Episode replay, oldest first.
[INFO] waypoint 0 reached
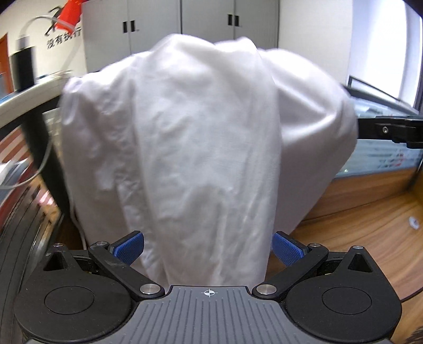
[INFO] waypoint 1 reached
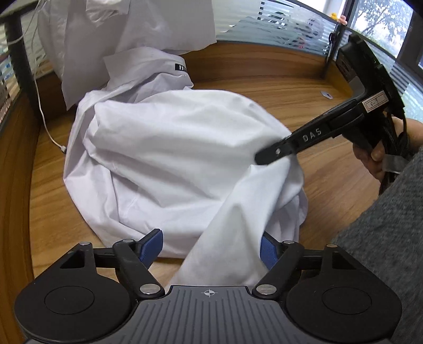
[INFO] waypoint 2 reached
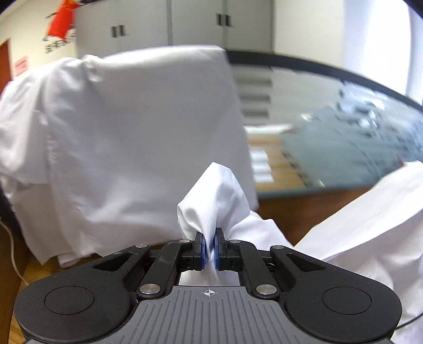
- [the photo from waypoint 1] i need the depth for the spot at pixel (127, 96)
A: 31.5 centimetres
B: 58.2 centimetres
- A: 31.5 centimetres
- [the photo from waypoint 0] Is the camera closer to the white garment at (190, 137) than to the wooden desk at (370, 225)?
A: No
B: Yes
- B: Yes
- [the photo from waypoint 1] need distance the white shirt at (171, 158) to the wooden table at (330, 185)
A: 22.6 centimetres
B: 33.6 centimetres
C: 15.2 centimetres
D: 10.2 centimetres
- B: 33.6 centimetres
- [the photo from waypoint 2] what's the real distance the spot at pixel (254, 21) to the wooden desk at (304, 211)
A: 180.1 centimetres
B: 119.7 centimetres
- A: 180.1 centimetres
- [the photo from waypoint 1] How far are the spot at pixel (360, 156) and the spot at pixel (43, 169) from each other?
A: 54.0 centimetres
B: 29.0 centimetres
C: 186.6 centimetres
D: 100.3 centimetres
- A: 54.0 centimetres
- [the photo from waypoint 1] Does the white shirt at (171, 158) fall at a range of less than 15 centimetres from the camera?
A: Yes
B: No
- B: No
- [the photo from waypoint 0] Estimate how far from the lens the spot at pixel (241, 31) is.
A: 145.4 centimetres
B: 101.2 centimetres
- A: 145.4 centimetres
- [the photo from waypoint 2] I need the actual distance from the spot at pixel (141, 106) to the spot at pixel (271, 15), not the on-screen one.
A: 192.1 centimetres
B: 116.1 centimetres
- A: 192.1 centimetres
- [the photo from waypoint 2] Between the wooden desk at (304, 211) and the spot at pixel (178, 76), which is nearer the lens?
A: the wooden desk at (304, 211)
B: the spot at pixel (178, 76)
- B: the spot at pixel (178, 76)
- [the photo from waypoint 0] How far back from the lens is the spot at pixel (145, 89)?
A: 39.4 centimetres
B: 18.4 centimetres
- B: 18.4 centimetres
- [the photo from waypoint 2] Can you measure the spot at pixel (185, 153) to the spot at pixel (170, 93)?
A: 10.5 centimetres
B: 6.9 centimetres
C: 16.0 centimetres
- B: 6.9 centimetres
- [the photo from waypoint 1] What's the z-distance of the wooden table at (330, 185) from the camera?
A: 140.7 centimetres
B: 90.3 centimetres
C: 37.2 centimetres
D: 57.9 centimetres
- C: 37.2 centimetres
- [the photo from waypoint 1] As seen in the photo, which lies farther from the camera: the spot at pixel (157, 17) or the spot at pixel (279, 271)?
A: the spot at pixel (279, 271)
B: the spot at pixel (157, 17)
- B: the spot at pixel (157, 17)
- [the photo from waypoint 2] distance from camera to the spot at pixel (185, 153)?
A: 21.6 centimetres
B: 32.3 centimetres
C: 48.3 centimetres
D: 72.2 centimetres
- A: 21.6 centimetres
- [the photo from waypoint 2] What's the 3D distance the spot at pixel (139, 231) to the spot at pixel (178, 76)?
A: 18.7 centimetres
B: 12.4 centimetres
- A: 18.7 centimetres
